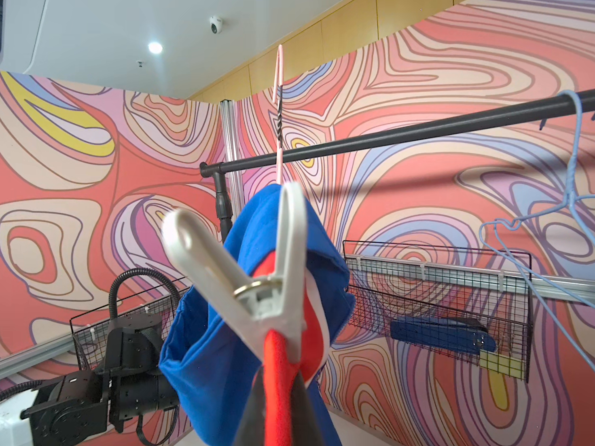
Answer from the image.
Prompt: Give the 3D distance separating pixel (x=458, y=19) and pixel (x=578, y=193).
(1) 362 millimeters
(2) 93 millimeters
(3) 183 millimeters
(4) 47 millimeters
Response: 1

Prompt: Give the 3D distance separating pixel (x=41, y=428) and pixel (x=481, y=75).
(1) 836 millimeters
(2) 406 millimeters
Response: 1

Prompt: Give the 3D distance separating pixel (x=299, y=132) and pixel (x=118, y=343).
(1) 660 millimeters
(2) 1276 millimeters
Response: 1

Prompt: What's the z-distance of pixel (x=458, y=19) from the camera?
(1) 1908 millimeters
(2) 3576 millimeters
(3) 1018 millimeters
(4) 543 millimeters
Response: 4

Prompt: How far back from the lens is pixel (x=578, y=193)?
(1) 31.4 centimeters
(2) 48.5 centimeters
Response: 2

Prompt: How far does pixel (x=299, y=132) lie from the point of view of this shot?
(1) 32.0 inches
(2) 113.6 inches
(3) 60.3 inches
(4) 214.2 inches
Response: 1

